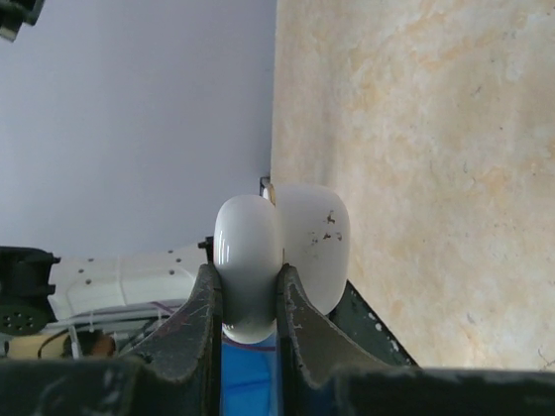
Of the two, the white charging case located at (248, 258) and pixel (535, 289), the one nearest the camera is the white charging case located at (248, 258).
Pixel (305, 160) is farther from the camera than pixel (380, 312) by 19.4cm.
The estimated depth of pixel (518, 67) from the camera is 25.2cm.
